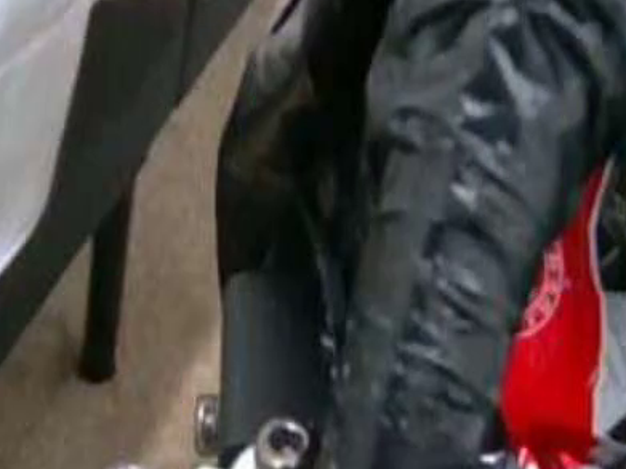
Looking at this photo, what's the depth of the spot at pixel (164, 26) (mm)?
approx. 376 mm
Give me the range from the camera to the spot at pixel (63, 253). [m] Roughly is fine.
approx. 0.35 m
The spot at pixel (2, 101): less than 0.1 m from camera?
no
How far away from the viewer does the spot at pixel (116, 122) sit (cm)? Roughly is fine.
approx. 36 cm
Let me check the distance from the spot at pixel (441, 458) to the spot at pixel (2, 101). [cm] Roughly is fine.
approx. 10 cm
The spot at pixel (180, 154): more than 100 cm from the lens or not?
no
